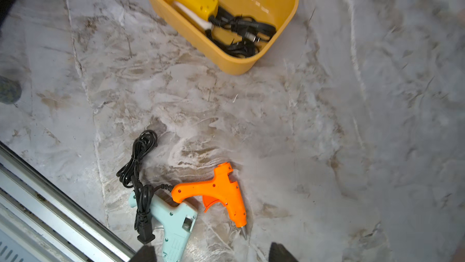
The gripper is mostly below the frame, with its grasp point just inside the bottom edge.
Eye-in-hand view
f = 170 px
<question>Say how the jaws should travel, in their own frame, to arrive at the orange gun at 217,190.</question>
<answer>0.5 cm right, 9.0 cm down and 16.9 cm forward</answer>
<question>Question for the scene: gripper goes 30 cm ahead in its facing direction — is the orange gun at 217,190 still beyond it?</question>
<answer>no</answer>
